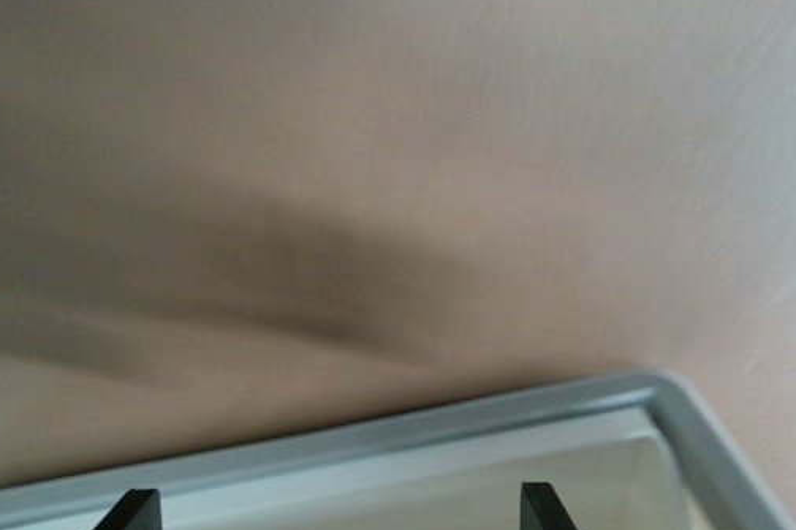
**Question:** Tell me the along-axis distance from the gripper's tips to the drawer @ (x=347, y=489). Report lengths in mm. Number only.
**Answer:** 51

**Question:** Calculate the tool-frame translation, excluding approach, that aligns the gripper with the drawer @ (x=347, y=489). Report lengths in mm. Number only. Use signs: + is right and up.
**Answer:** -2, -21

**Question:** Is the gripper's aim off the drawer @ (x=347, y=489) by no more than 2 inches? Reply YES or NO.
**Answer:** YES

